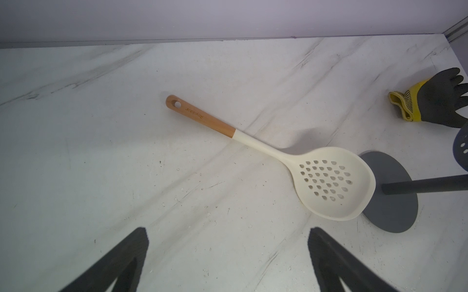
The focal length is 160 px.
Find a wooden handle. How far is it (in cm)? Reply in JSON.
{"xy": [186, 110], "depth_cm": 27.2}
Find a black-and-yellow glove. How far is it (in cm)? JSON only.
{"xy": [421, 100], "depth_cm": 36.9}
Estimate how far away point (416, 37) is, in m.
0.455
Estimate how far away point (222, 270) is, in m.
0.240
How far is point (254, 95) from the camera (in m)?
0.324
